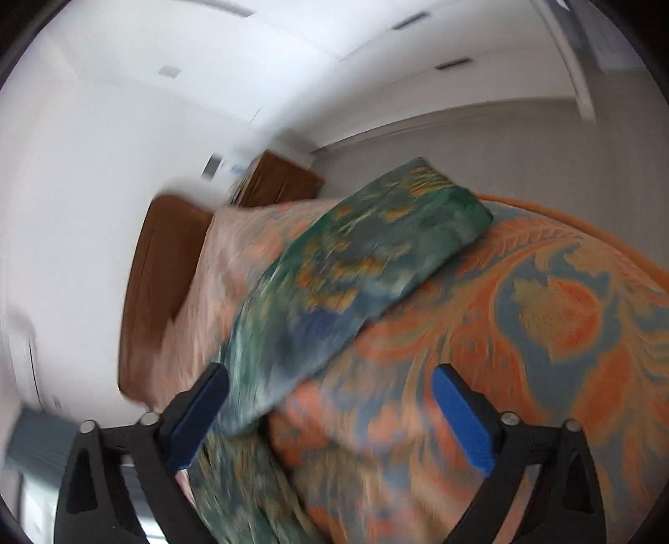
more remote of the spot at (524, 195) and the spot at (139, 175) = spot at (139, 175)
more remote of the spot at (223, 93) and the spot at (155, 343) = spot at (155, 343)
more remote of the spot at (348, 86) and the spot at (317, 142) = spot at (317, 142)
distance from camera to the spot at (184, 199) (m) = 1.58
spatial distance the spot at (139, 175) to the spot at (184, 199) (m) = 0.44
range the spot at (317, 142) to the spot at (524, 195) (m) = 1.50
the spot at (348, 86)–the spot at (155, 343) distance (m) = 2.08
